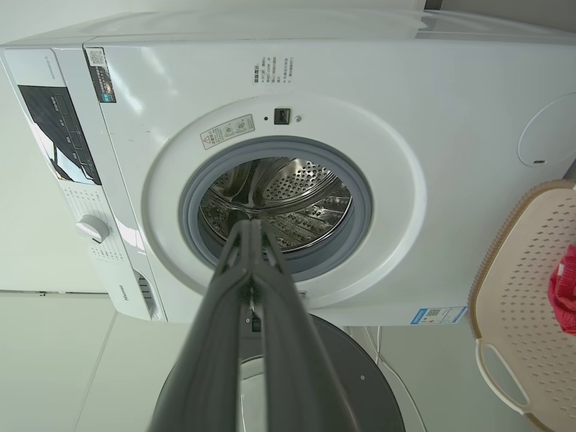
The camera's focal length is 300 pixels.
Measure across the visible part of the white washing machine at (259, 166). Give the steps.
Actual size ≈ 81.6 cm
Endpoints: (48, 165), (567, 168)
Size in pixels = √((567 − 48)² + (168 − 165)²) = 519 px
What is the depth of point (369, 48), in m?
0.343
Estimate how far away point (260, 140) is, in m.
0.446
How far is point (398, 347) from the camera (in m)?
1.076
